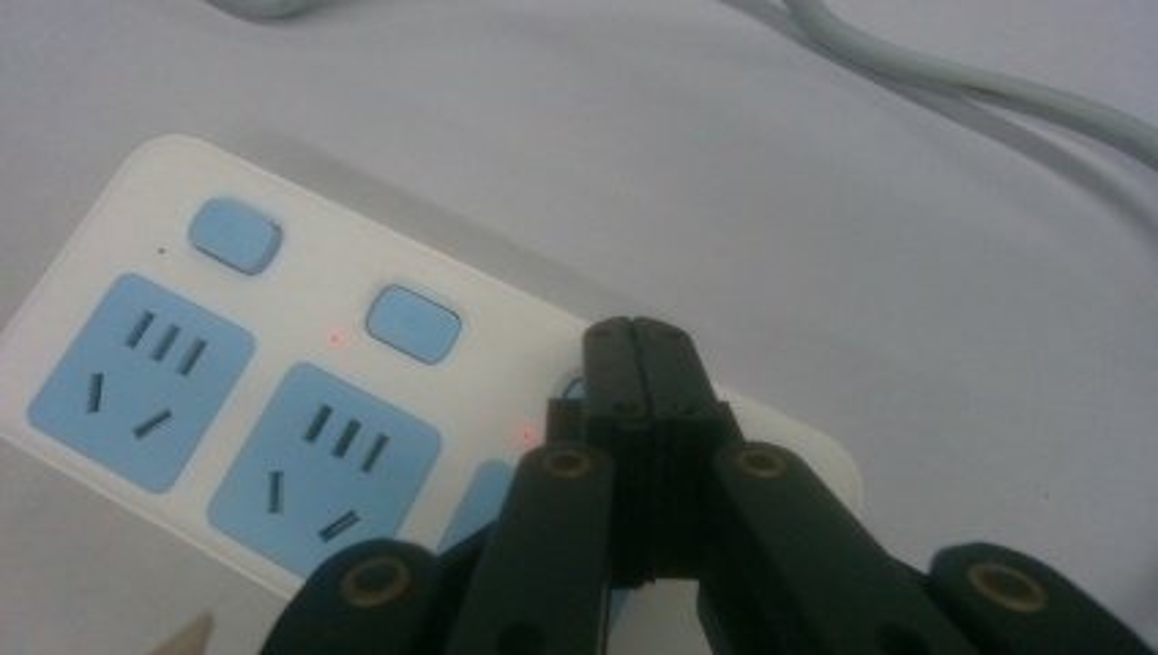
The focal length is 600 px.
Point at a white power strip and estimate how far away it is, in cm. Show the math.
Pixel: (274, 375)
Edges: (186, 539), (365, 220)
Span in pixels = √((365 − 186)² + (539 − 220)²) = 366 px
Real span ≈ 6.9 cm
Depth = focal length × real span ÷ span in pixels = 600 × 6.9 ÷ 366 = 11.3 cm
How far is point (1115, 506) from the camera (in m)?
0.14
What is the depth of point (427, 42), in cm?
16.5
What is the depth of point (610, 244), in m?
0.15
